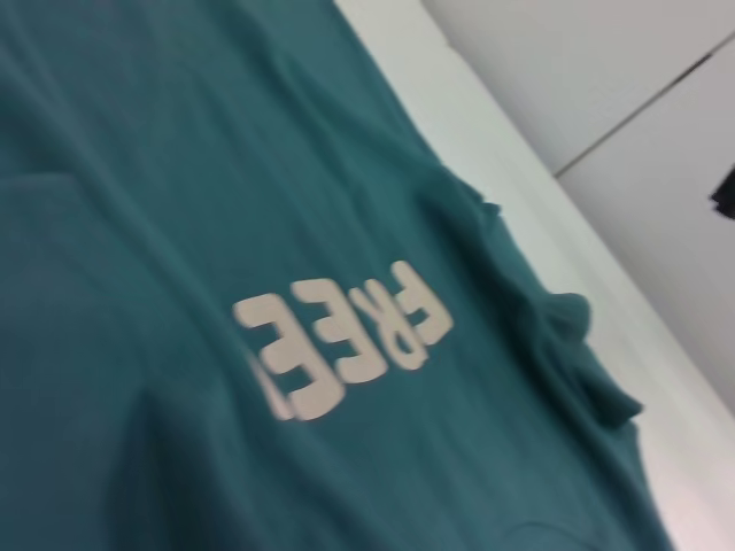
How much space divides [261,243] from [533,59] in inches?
25.39

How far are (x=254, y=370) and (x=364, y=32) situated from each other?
45.9 cm

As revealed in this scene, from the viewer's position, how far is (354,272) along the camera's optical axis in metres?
0.349

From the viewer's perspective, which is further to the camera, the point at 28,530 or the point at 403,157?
the point at 403,157

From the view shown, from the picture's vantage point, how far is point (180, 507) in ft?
0.609

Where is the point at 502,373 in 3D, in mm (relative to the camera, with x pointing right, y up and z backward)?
(81, -53, -400)

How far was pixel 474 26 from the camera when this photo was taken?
2.874 feet

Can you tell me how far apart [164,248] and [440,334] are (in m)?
0.177

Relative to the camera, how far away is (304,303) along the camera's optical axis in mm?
303

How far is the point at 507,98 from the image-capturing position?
2.849ft

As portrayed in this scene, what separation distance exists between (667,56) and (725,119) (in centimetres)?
9.3

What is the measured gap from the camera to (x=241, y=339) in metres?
0.260

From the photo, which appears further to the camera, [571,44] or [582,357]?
[571,44]

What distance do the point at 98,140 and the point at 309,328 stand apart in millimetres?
111

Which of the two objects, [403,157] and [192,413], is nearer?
[192,413]

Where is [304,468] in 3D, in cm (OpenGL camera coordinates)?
(-1.8, -6.2, -23.2)

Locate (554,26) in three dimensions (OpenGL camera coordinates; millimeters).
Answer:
(228, 298, -829)

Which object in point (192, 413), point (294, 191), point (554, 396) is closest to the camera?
point (192, 413)

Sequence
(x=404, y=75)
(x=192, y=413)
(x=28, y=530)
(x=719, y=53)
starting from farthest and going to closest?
(x=719, y=53) → (x=404, y=75) → (x=192, y=413) → (x=28, y=530)

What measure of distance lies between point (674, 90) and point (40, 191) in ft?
2.421

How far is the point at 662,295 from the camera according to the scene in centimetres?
81.2

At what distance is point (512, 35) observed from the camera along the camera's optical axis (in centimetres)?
85.4

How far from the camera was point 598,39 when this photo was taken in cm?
80.6
